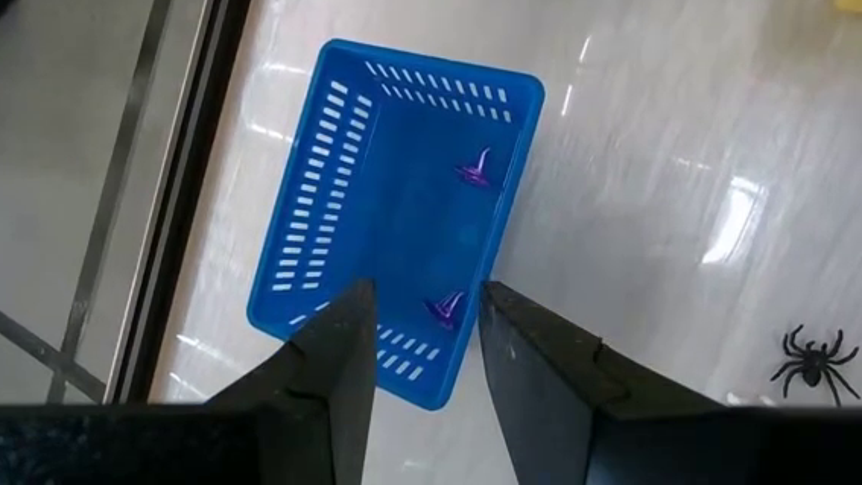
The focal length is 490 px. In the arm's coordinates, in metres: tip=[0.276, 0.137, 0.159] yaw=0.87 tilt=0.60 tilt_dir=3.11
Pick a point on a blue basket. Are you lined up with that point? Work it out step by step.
Blue basket: at (396, 212)
Going straight down, the gripper lands at: (527, 283)
Error right in the picture: about -0.072 m
Error up in the picture: about 0.041 m
Picture right, in the arm's axes = (cos(yaw), sin(yaw)) = (cos(0.87), sin(0.87)) = (0.645, 0.764)
Picture up, in the arm's axes = (-sin(yaw), cos(yaw)) = (-0.764, 0.645)
Move = error right * picture right + error up * picture up = -0.072 * (0.645, 0.764) + 0.041 * (-0.764, 0.645) = (-0.078, -0.029) m
Target = tip + move = (0.276, 0.137) + (-0.078, -0.029) = (0.198, 0.108) m
Distance to move = sqrt((-0.078)^2 + (-0.029)^2) = 0.083 m
Lined up (within 0.02 m)? 0.083 >= 0.02, so no
